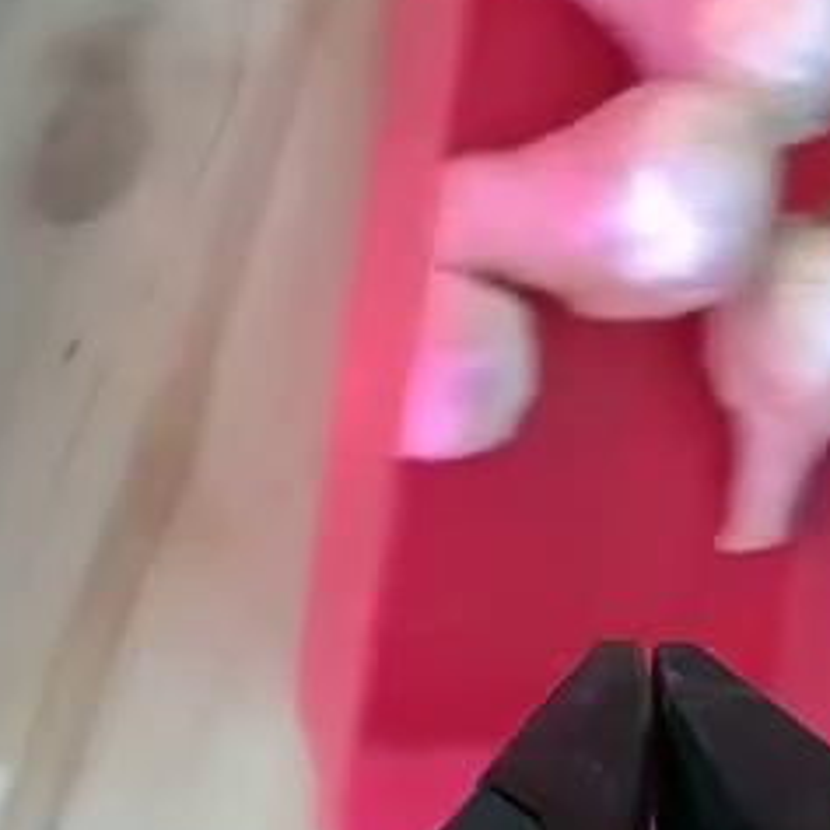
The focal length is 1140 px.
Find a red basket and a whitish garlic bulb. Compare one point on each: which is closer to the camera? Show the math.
Red basket: pixel (502, 558), depth ≈ 22.6 cm
Whitish garlic bulb: pixel (611, 215), depth ≈ 19.2 cm
Compare the depths: 19.2 < 22.6
Closer: whitish garlic bulb
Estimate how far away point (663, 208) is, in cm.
19.1
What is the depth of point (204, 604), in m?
0.20
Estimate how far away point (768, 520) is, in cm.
23.8
